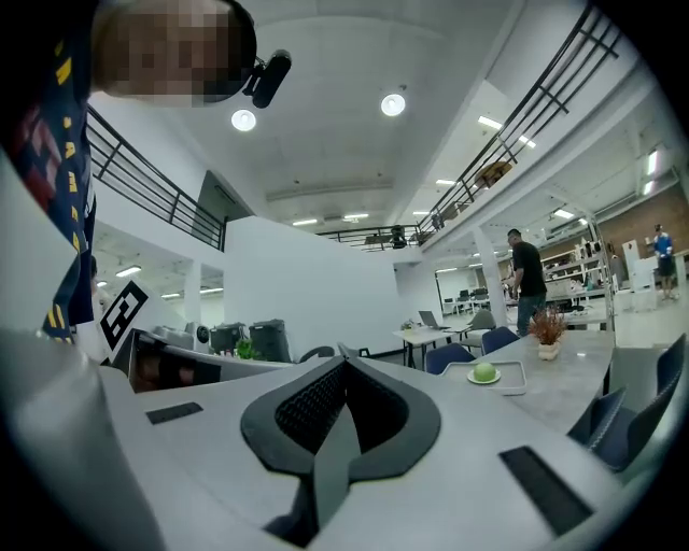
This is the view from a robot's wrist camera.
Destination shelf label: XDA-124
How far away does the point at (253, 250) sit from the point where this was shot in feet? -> roughly 10.9 feet
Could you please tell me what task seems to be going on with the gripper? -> Possibly picking up the green object
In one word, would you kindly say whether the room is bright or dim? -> Bright
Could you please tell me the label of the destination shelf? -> The destination shelf label is XDA-124.
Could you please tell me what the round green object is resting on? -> The round green object is on a small plate in a tray.
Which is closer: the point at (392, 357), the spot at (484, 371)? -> the spot at (484, 371)
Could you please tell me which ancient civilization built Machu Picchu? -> The Inca
